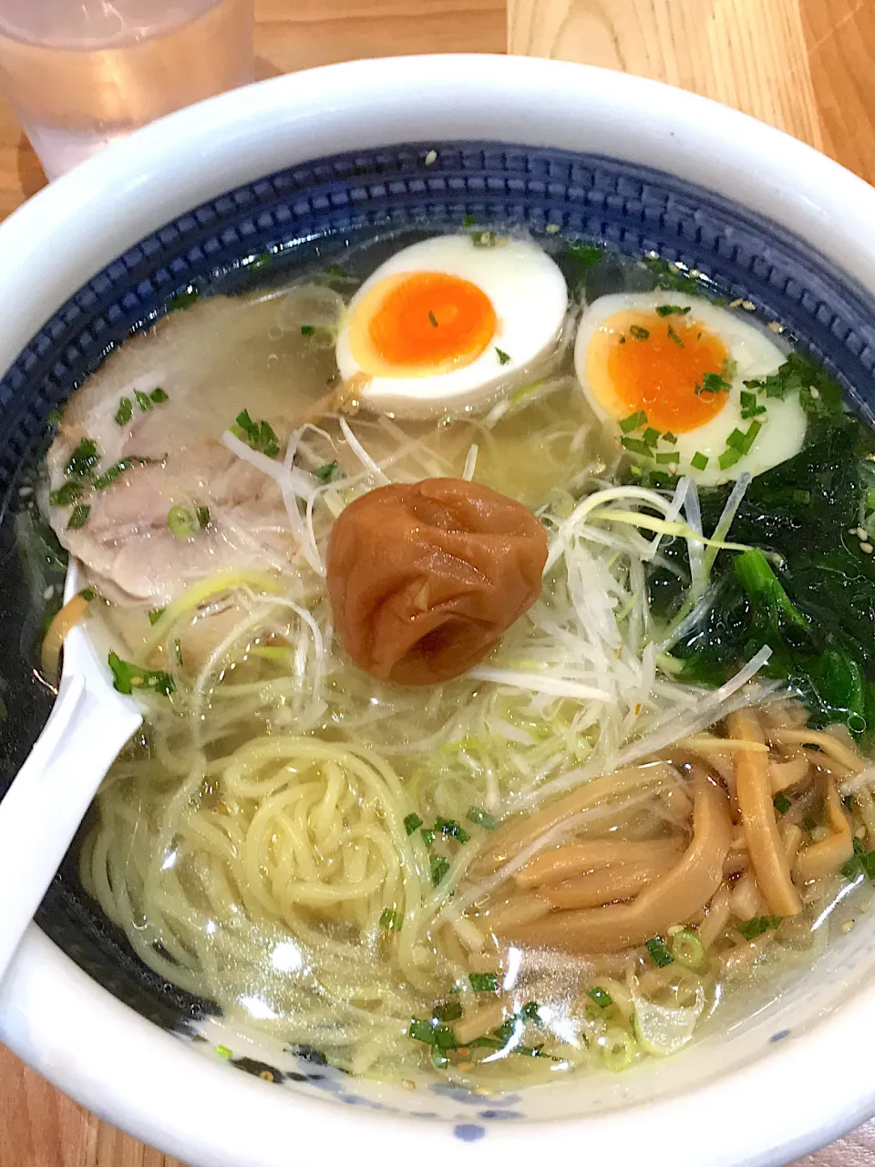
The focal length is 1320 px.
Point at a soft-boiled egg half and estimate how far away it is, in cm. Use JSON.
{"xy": [450, 324], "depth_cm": 29.5}
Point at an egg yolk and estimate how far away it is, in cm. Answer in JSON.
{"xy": [421, 325], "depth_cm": 29.4}
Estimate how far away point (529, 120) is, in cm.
26.8
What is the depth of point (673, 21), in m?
0.354
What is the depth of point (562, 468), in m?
0.294
